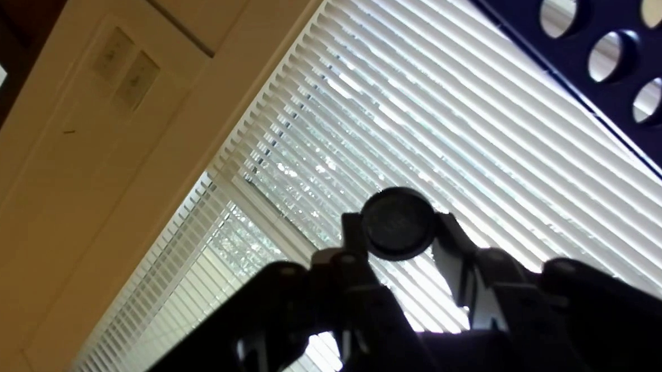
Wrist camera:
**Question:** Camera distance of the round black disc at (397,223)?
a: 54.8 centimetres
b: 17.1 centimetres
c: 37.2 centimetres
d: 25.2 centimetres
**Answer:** b

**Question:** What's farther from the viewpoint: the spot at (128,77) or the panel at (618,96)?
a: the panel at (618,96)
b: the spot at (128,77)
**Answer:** b

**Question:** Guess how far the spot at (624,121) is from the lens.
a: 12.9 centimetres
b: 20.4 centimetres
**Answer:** b

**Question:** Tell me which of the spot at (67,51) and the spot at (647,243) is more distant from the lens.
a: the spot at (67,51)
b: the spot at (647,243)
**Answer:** a

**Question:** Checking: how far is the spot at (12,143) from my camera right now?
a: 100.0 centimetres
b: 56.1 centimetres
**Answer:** a

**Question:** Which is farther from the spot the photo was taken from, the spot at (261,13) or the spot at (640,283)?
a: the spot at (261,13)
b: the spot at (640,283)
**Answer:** a

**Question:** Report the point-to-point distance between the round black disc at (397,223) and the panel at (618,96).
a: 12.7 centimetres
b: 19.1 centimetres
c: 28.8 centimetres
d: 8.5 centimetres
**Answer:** a

